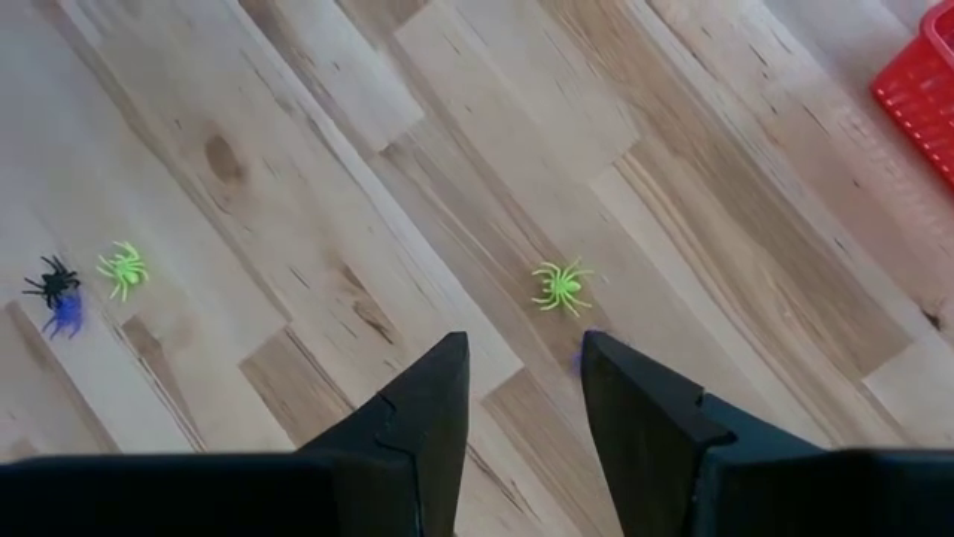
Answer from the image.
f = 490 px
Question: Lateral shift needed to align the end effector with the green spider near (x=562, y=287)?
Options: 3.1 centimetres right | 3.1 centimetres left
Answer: 3.1 centimetres right

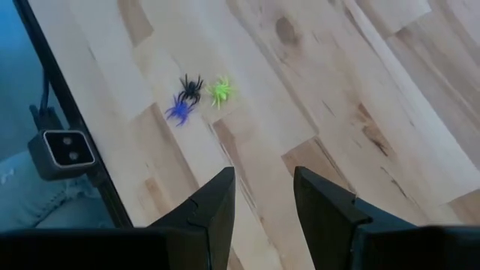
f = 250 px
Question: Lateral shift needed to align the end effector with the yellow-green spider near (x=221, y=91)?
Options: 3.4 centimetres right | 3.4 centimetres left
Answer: 3.4 centimetres left

